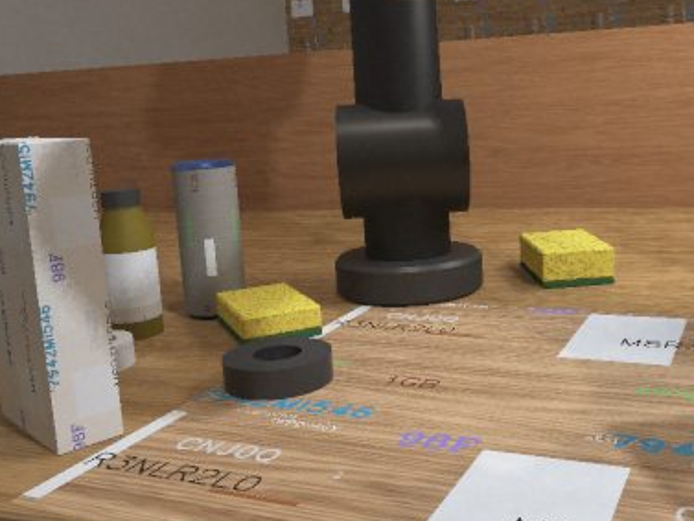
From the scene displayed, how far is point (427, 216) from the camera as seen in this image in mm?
723

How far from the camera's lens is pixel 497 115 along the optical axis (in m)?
1.210

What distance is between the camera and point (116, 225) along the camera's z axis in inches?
26.02

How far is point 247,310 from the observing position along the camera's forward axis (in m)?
0.643

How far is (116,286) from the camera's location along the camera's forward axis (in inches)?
26.25

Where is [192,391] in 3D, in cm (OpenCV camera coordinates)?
(-9.8, 8.4, 54.7)

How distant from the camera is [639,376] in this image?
1.641ft

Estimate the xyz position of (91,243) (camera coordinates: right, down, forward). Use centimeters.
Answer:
(-13.7, -0.9, 46.0)

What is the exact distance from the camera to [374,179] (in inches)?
27.73

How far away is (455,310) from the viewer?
68.7 centimetres

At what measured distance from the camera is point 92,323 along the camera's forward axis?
46.6 cm

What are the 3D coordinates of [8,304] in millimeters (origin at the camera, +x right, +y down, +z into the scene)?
(-190, 24, 488)
